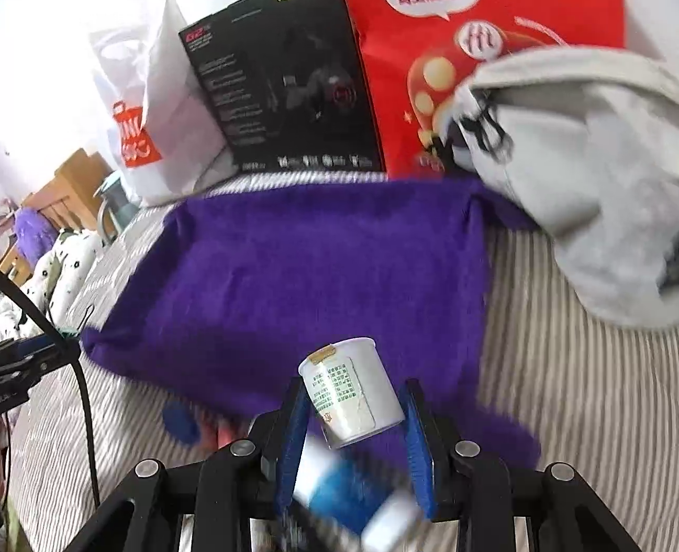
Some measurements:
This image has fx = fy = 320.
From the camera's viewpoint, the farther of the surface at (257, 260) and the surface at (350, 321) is the surface at (257, 260).
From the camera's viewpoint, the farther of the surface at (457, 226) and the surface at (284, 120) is the surface at (284, 120).
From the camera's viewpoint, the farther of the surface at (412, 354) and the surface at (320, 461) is the surface at (412, 354).
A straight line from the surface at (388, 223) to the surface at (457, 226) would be 6cm long.
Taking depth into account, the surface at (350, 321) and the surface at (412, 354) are 5cm apart.
